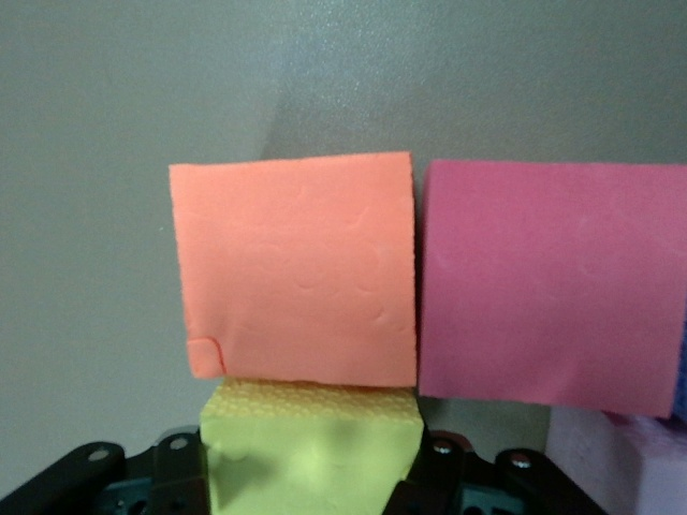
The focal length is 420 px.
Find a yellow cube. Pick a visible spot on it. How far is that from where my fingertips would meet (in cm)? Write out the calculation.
Where the fingertips would meet: pixel (320, 419), depth ≈ 16.4 cm
Yellow cube: pixel (311, 440), depth ≈ 10.9 cm
Ahead = object depth - fingertip depth = 10.9 - 16.4 = -5.5 cm
Right of the fingertips ≈ 0.1 cm
Down from the fingertips ≈ -1.5 cm
Distance = √(ahead² + right² + down²) = √((-5.5)² + 0.1² + (-1.5)²) = 5.7 cm
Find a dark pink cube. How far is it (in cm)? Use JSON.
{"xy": [553, 284], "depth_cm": 9.7}
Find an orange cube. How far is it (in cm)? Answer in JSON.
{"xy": [295, 268], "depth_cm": 10.6}
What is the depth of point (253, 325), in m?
0.109
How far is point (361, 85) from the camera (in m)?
0.153
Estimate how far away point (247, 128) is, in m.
0.161
